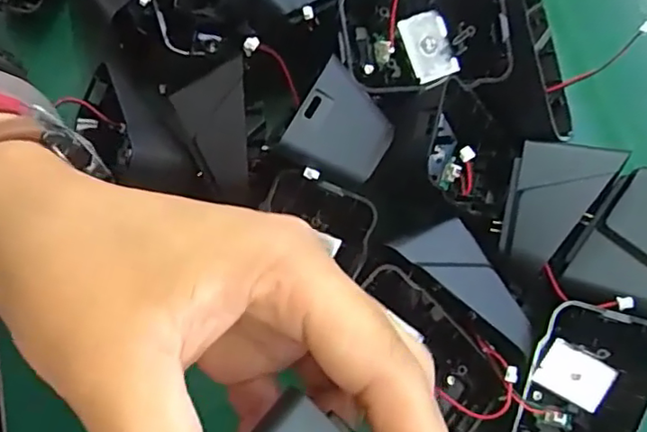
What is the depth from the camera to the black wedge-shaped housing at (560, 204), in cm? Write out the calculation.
Opposite edges: (609, 149), (519, 263)
True span parallel to the image plane ≈ 5.8 cm
Span in the image = sqrt((609 - 519)^2 + (263 - 149)^2) = 145 px
Focal length ≈ 570 px
Distance = focal length * true span / span in the image = 570 * 5.8 / 145 = 22.8 cm
